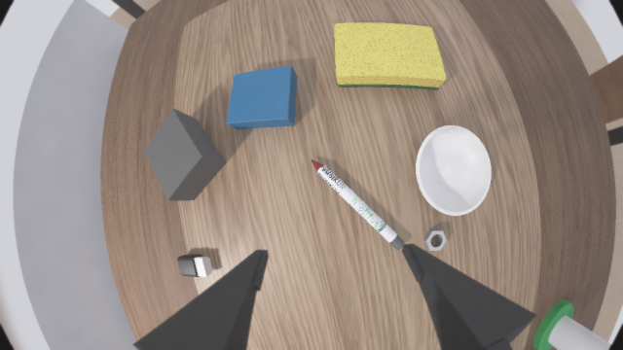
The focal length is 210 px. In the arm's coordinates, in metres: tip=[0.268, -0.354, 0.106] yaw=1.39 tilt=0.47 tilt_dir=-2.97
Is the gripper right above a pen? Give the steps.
Pen: at (358, 205)
Where the gripper would land: (344, 221)
Error right in the picture ≈ 0.012 m
Error up in the picture ≈ 0.015 m
Picture right, in the arm's axes = (cos(yaw), sin(yaw)) = (cos(1.39), sin(1.39)) = (0.180, 0.984)
Picture up, in the arm's axes = (-sin(yaw), cos(yaw)) = (-0.984, 0.180)
Move = error right * picture right + error up * picture up = 0.012 * (0.180, 0.984) + 0.015 * (-0.984, 0.180) = (-0.013, 0.015) m
Goal = tip + move = (0.268, -0.354) + (-0.013, 0.015) = (0.255, -0.339) m
Length of the move = sqrt((-0.013)^2 + 0.015^2) = 0.01985 m
Lined up (within 0.02 m)? 0.01985 < 0.02, so yes
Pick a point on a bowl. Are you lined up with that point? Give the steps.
Bowl: at (453, 170)
Where the gripper would land: (344, 221)
Error right in the picture ≈ 0.110 m
Error up in the picture ≈ 0.044 m
Picture right, in the arm's axes = (cos(yaw), sin(yaw)) = (cos(1.39), sin(1.39)) = (0.180, 0.984)
Picture up, in the arm's axes = (-sin(yaw), cos(yaw)) = (-0.984, 0.180)
Move = error right * picture right + error up * picture up = 0.110 * (0.180, 0.984) + 0.044 * (-0.984, 0.180) = (-0.023, 0.116) m
Goal = tip + move = (0.268, -0.354) + (-0.023, 0.116) = (0.245, -0.238) m
Length of the move = sqrt((-0.023)^2 + 0.116^2) = 0.118 m
Lined up (within 0.02 m)? 0.118 >= 0.02, so no
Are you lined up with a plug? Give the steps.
Plug: at (195, 265)
Where the gripper would land: (344, 221)
Error right in the picture ≈ -0.166 m
Error up in the picture ≈ -0.057 m
Picture right, in the arm's axes = (cos(yaw), sin(yaw)) = (cos(1.39), sin(1.39)) = (0.180, 0.984)
Picture up, in the arm's axes = (-sin(yaw), cos(yaw)) = (-0.984, 0.180)
Move = error right * picture right + error up * picture up = -0.166 * (0.180, 0.984) + (-0.057) * (-0.984, 0.180) = (0.026, -0.174) m
Goal = tip + move = (0.268, -0.354) + (0.026, -0.174) = (0.294, -0.528) m
Length of the move = sqrt(0.026^2 + (-0.174)^2) = 0.176 m
Lined up (within 0.02 m)? 0.176 >= 0.02, so no
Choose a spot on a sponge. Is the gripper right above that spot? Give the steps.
Sponge: at (387, 56)
Where the gripper would land: (344, 221)
Error right in the picture ≈ 0.051 m
Error up in the picture ≈ 0.156 m
Picture right, in the arm's axes = (cos(yaw), sin(yaw)) = (cos(1.39), sin(1.39)) = (0.180, 0.984)
Picture up, in the arm's axes = (-sin(yaw), cos(yaw)) = (-0.984, 0.180)
Move = error right * picture right + error up * picture up = 0.051 * (0.180, 0.984) + 0.156 * (-0.984, 0.180) = (-0.144, 0.078) m
Goal = tip + move = (0.268, -0.354) + (-0.144, 0.078) = (0.124, -0.276) m
Length of the move = sqrt((-0.144)^2 + 0.078^2) = 0.164 m
Lined up (within 0.02 m)? 0.164 >= 0.02, so no
